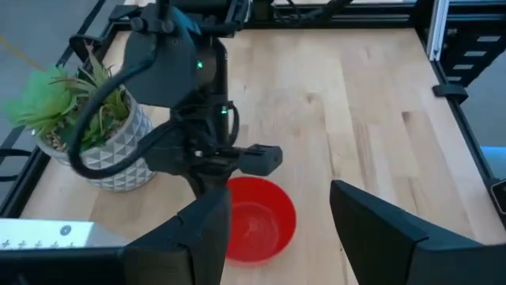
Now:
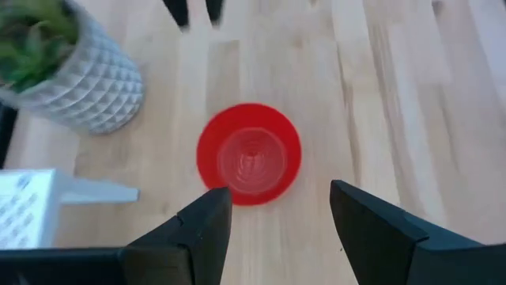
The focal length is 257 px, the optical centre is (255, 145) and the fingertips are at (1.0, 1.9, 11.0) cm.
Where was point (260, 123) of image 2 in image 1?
[258, 198]
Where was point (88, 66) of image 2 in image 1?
[130, 138]
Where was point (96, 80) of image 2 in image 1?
[131, 149]
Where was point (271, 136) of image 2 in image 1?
[267, 211]
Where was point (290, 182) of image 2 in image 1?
[282, 248]
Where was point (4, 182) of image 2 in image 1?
[49, 229]
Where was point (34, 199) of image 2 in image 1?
[72, 246]
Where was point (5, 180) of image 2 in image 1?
[50, 227]
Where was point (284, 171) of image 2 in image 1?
[277, 241]
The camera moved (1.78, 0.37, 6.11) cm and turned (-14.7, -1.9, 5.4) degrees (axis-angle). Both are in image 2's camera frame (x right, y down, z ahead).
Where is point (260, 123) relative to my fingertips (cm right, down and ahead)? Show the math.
In image 1: (258, 198)
Lens distortion: small
With the camera's turn undone = (258, 198) rotated by (14.7, 1.9, -5.4) degrees = (268, 131)
Shift in x = 268 − 260 = 8 px, too small to triangulate
Depth by eye ≈ 32.6 cm
Right of the camera = (x − centre x) × depth ÷ focal length = (260 − 255) × 32.6 ÷ 257 = 0.6 cm
Down from the camera = (y − centre y) × depth ÷ focal length = (123 − 145) × 32.6 ÷ 257 = -2.8 cm
From the fingertips = (right, down, depth) − fingertips = (0.6, -2.8, 32.6) − (1.0, 1.9, 11.0) = (-0.4, -4.7, 21.6) cm
If I closed now, would that point be between the fingertips? no
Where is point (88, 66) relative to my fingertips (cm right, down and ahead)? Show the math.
In image 1: (130, 138)
Lens distortion: small
With the camera's turn undone = (130, 138) rotated by (14.7, 1.9, -5.4) degrees = (133, 83)
Shift in x = 133 − 88 = 45 px
Pixels from centre = 133 − 255 = -122 px
Depth = (focal length × move right − pixels from centre × move ahead) ÷ shift = (257 × 1.78 − (-122) × 6.11) ÷ 45 = (457.46 − (-745.42)) ÷ 45 = 1202.88 ÷ 45 = 26.7 cm
Right of the camera ≈ -17.5 cm
Down from the camera ≈ -8.3 cm
From the fingertips = (right, down, depth) − fingertips = (-17.5, -8.3, 26.7) − (1.0, 1.9, 11.0) = (-18.5, -10.2, 15.7) cm
If I closed now, would that point be between the fingertips? no
